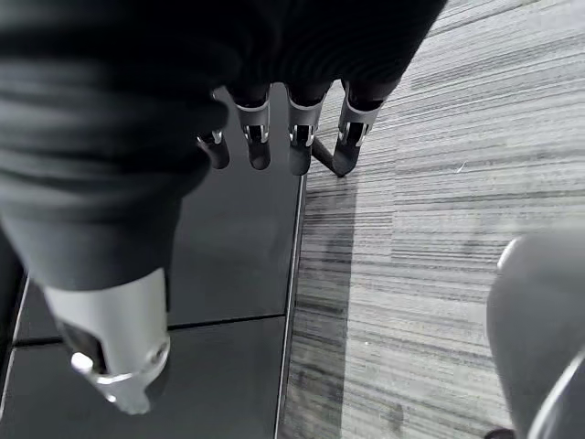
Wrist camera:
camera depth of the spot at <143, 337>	7 cm
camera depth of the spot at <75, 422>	22 cm
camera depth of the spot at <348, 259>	63 cm
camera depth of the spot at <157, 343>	7 cm
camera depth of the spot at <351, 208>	65 cm
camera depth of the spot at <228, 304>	35 cm
